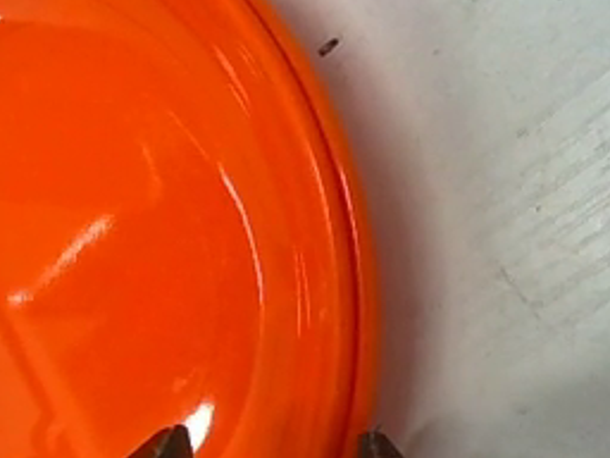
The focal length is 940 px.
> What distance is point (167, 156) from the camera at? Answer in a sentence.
It's roughly 18.1 cm from the lens.
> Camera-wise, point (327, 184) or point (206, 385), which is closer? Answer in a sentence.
It looks like point (327, 184) is nearer.
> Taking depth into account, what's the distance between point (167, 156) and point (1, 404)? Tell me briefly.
Close to 7.7 cm.
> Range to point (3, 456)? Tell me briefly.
Close to 21.5 cm.
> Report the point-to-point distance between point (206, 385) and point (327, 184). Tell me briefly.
Somewhere around 5.0 cm.
